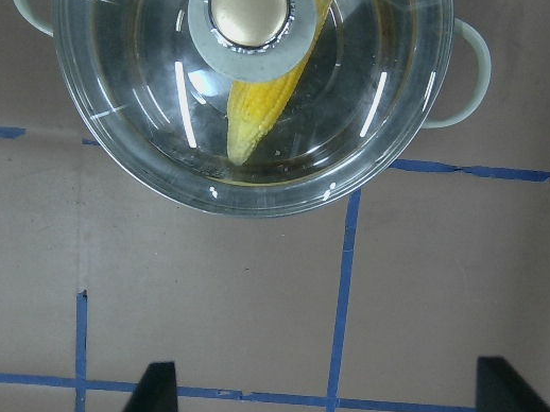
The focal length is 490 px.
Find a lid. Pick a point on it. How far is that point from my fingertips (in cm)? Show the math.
Where the fingertips would meet: pixel (322, 370), depth ≈ 16.0 cm
Lid: pixel (253, 74), depth ≈ 27.1 cm
Ahead = object depth − fingertip depth = 27.1 − 16.0 = 11.1 cm
Right of the fingertips ≈ -3.0 cm
Down from the fingertips ≈ -12.2 cm
Distance = √(ahead² + right² + down²) = √(11.1² + (-3.0)² + (-12.2)²) = 16.8 cm
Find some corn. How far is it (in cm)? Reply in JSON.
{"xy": [257, 104], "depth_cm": 35.0}
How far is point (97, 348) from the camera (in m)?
0.47
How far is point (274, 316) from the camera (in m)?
0.47
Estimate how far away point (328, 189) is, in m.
0.32
